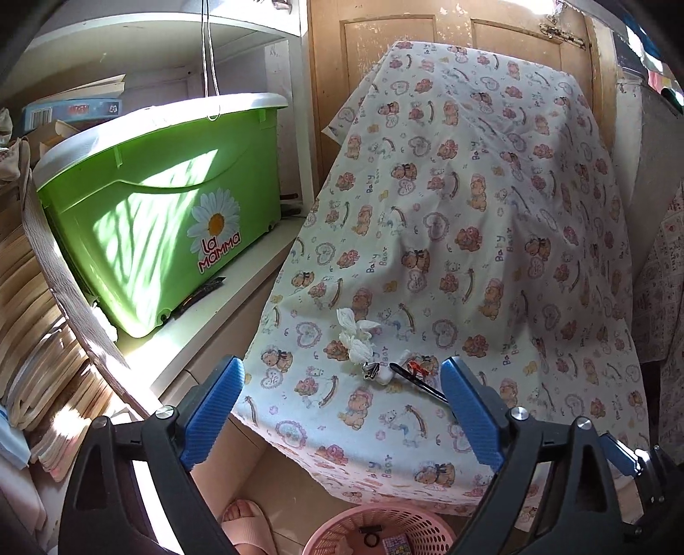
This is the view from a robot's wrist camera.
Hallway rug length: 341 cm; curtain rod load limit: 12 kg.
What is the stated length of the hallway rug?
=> 341 cm
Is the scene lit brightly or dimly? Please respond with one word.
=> Brightly
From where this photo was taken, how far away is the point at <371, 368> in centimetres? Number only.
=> 26.5
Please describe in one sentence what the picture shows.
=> The picture shows a gripper with blue pads facing a surface draped in a patterned cloth with a few small items on it, beside a green tub on a shelf and above a pink basket on the floor.
